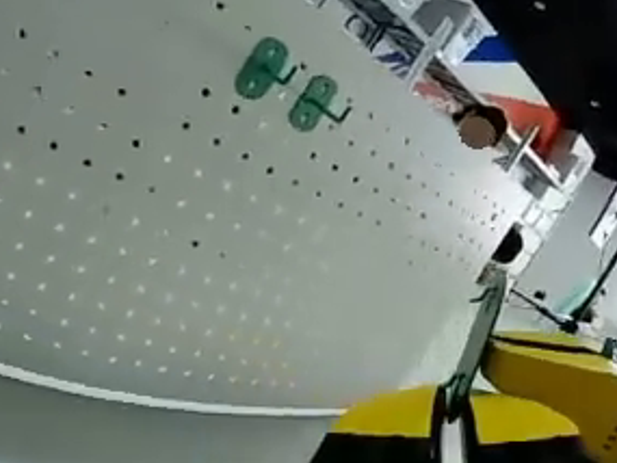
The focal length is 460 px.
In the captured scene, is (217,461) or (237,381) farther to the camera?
(237,381)

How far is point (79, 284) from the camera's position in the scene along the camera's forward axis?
0.314 m

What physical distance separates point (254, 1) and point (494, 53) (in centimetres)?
430.0

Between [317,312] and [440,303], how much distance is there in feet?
0.610

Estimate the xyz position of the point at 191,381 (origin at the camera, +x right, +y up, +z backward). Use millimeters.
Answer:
(-119, -143, -417)

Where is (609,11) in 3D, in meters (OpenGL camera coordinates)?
(1.977, 1.500, -2.352)

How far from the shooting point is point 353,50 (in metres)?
0.320

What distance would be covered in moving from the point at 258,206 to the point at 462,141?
21.3 cm

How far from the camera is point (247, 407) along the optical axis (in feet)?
1.558

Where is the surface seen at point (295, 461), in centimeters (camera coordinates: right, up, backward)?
(-2.9, -24.0, -44.1)

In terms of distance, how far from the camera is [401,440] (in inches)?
3.21

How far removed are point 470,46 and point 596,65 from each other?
1.265 metres

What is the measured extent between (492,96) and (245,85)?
14.586ft

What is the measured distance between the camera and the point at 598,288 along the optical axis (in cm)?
190.1

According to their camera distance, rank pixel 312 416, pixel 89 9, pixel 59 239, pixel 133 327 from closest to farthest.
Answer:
pixel 89 9 < pixel 59 239 < pixel 133 327 < pixel 312 416

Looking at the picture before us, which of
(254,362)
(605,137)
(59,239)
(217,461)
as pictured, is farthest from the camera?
(605,137)

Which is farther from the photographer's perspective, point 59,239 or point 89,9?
point 59,239

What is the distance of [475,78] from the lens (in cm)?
393.7

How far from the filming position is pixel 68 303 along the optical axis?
12.46 inches

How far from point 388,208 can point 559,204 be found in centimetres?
489.4

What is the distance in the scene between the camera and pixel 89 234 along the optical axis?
0.985 ft

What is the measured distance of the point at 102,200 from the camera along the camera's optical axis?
0.293 m

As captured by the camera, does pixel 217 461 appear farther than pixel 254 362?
No
